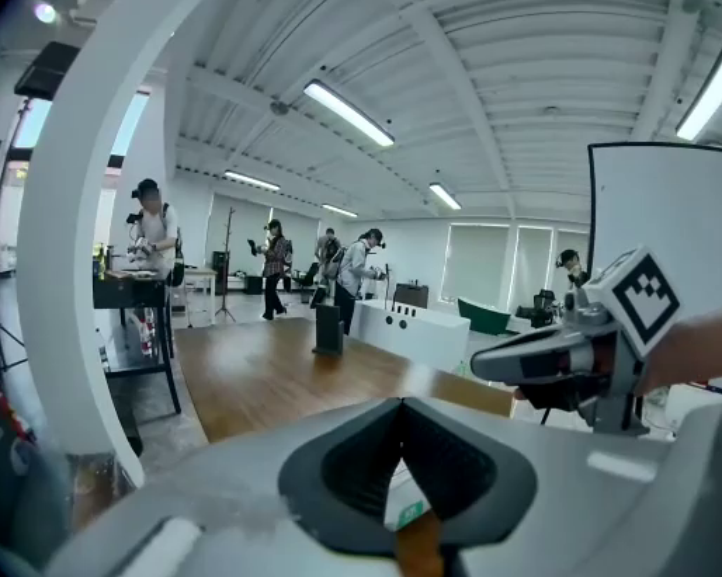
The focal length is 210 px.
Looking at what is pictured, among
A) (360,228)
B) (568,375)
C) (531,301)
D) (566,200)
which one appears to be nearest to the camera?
(568,375)

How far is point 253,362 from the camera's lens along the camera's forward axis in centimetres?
56.1

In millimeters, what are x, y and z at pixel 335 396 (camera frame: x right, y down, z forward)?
(-64, 246, 456)

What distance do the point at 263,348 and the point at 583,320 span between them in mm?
764

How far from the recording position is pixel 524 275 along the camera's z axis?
364.9 cm

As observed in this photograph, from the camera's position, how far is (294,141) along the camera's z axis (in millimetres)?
2996

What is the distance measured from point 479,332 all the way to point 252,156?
19.338 ft

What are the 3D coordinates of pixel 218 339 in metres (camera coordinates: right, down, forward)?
(-0.500, 0.173, 0.675)

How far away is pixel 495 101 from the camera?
142.9 cm

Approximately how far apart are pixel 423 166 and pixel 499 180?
1.253 m

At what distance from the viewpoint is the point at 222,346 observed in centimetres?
62.9

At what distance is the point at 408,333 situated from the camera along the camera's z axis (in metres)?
2.311

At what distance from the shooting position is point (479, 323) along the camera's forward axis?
159.29 inches

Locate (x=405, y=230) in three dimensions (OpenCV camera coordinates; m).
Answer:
(1.053, -1.406, 4.940)

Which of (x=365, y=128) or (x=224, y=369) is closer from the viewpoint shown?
(x=224, y=369)

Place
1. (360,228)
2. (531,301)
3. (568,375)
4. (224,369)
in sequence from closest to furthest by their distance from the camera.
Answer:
(568,375) < (224,369) < (531,301) < (360,228)

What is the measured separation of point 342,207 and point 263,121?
10.353 feet

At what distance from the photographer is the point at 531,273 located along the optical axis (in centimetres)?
355.2

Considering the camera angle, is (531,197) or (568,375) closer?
(568,375)

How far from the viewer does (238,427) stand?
0.314 metres

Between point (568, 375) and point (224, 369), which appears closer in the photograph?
point (568, 375)

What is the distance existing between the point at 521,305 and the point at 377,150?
417.1 cm

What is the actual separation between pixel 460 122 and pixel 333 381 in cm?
286.7
